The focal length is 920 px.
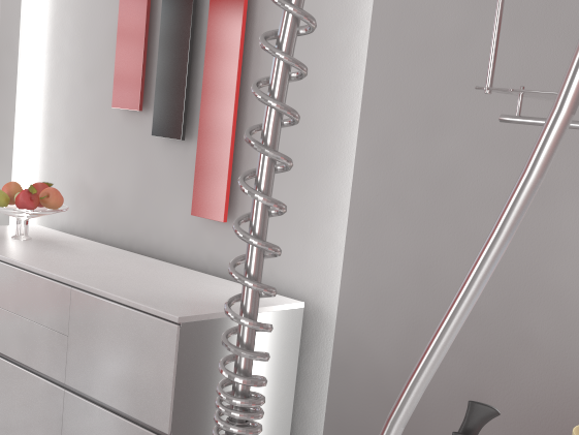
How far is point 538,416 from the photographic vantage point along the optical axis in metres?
2.59

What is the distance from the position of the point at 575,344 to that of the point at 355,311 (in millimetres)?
768

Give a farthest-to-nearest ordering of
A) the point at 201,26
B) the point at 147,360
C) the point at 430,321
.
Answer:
1. the point at 201,26
2. the point at 147,360
3. the point at 430,321

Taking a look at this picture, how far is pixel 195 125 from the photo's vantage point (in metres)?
3.87

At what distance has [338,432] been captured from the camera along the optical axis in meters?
3.08

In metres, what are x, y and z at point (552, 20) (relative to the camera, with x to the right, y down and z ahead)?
(0.72, -0.54, 2.56)

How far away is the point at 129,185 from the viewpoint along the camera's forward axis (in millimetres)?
4180

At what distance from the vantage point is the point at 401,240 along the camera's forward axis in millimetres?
2899

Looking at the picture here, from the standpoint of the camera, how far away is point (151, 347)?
3013 mm

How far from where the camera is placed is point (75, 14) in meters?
4.44

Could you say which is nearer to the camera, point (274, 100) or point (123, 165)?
point (274, 100)

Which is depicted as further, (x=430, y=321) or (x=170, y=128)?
(x=170, y=128)

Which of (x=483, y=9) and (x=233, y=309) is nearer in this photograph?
(x=483, y=9)

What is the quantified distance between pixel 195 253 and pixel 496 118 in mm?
1626

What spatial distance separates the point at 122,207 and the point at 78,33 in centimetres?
89

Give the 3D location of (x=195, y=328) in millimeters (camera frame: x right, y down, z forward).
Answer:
(-308, 362, 2980)

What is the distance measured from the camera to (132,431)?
10.1 feet

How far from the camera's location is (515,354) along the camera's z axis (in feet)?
8.64

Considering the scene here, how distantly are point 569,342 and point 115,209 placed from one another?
7.80 feet

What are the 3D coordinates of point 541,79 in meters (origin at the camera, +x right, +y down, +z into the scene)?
(0.70, -0.38, 2.58)

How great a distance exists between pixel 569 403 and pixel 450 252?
559 mm

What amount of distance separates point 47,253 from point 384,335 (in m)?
1.58

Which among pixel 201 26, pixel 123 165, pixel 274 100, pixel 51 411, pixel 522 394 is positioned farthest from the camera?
pixel 123 165
